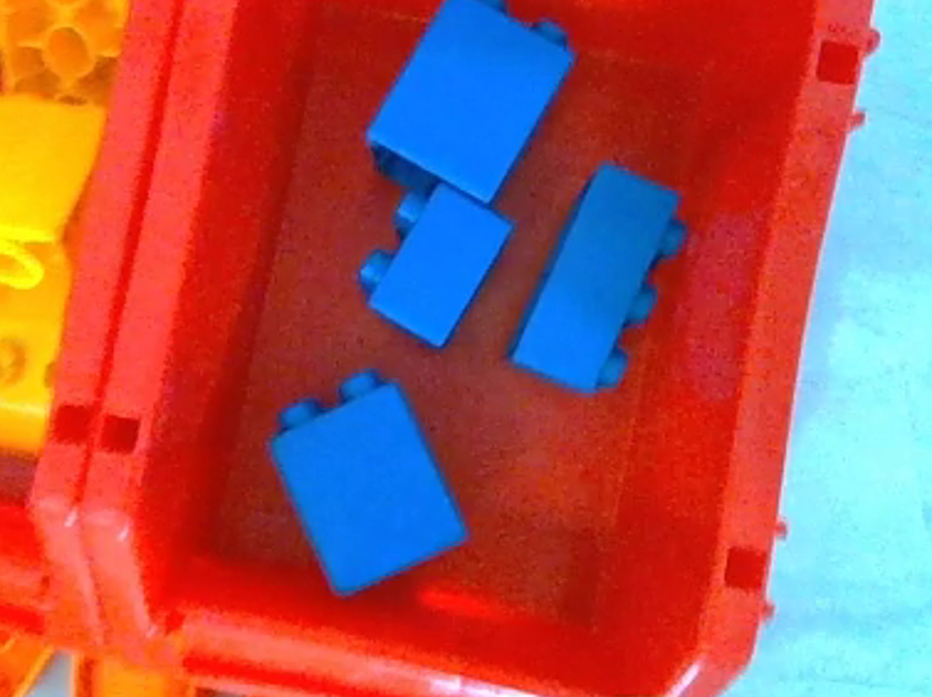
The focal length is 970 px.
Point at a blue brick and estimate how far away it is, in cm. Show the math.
Location: (592, 295)
Endpoints: (557, 380), (647, 185)
Size in pixels = √((647 - 557)² + (380 - 185)²) = 215 px
True size ≈ 4.7 cm
Distance from the camera = focal length · true size / size in pixels = 970 · 4.7 / 215 = 21.2 cm
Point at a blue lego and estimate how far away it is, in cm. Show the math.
Location: (377, 512)
Endpoints: (331, 412), (404, 569)
Size in pixels = √((404 - 331)² + (569 - 412)²) = 173 px
True size ≈ 3.8 cm
Distance from the camera = focal length · true size / size in pixels = 970 · 3.8 / 173 = 21.3 cm
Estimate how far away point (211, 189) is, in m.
0.179
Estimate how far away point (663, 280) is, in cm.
22.8
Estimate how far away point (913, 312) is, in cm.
24.0
